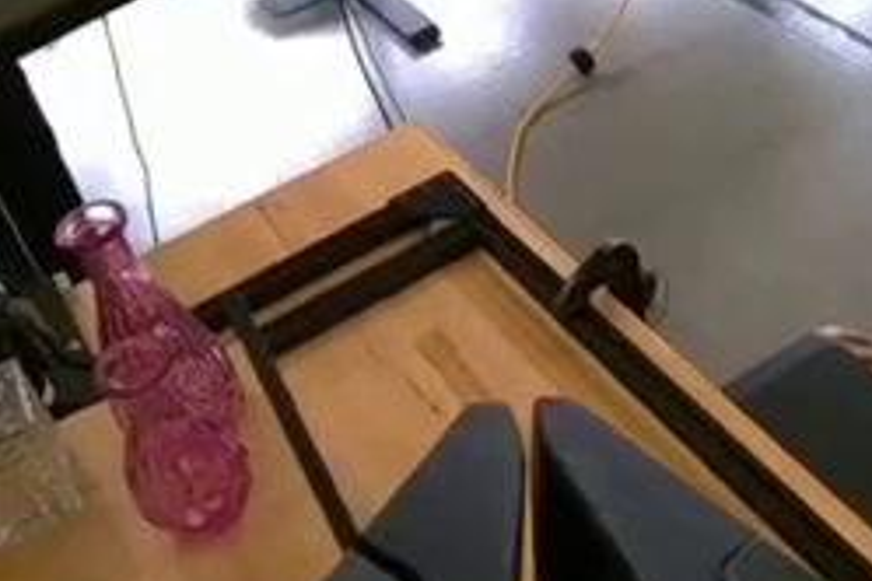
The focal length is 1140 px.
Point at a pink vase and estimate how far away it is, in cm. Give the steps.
Location: (159, 376)
Edges: (127, 446), (228, 417)
Size in the image = sqrt((228 - 127)^2 + (446 - 417)^2) = 105 px
Real size ≈ 4.8 cm
Distance = focal length * real size / size in the image = 1140 * 4.8 / 105 = 52.1 cm
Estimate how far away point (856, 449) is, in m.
1.643
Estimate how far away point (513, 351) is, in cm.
81.6
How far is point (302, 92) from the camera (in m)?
2.690
